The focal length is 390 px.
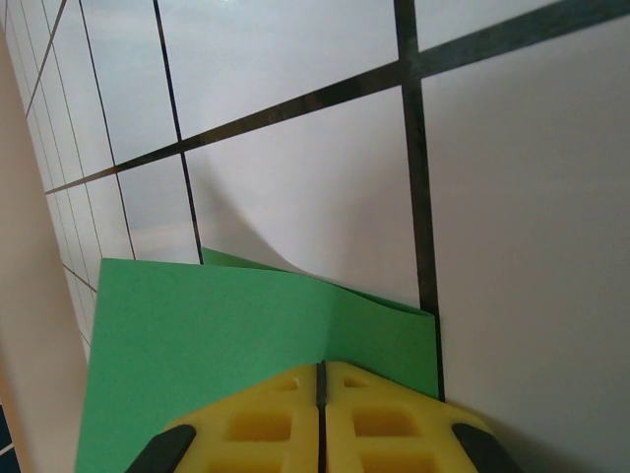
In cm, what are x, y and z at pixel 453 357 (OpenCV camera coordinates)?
(2.4, 2.1, 6.8)

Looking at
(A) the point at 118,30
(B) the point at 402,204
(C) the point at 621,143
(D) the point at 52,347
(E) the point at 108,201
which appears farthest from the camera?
(D) the point at 52,347

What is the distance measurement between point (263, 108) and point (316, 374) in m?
0.06

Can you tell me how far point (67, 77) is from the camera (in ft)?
0.86

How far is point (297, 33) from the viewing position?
81 millimetres

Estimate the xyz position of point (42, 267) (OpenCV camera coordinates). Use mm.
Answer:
(-392, 39, 555)

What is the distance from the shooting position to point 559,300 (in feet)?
0.17

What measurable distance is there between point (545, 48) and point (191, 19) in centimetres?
10.2

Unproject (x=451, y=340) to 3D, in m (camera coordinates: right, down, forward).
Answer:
(0.024, 0.017, 0.068)

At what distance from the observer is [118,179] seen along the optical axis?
0.22 metres

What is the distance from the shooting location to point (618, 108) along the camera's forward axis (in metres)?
0.04

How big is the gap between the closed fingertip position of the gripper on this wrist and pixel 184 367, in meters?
0.05

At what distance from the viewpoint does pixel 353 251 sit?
0.08m

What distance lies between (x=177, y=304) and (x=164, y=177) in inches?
2.52

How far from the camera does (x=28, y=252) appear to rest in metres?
0.55

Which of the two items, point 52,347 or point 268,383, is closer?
point 268,383

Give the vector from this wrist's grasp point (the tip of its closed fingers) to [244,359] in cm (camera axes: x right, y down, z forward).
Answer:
(-2.2, -0.1, 1.8)

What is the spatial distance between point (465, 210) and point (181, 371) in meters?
0.10

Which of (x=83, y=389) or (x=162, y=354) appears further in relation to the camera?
(x=83, y=389)

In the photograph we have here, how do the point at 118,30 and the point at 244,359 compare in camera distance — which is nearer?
the point at 244,359

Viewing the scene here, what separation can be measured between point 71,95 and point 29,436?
555mm

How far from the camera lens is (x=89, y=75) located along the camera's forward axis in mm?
218

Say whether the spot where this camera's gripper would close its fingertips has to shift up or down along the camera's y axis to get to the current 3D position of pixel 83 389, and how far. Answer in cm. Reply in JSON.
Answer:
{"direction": "down", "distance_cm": 19.8}

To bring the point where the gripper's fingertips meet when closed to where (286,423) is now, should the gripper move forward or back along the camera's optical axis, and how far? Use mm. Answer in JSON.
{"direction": "back", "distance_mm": 22}

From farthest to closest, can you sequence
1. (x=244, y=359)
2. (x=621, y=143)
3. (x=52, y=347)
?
(x=52, y=347)
(x=244, y=359)
(x=621, y=143)

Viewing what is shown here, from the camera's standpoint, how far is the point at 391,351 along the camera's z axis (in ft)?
0.26

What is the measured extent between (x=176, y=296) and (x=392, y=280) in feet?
0.24
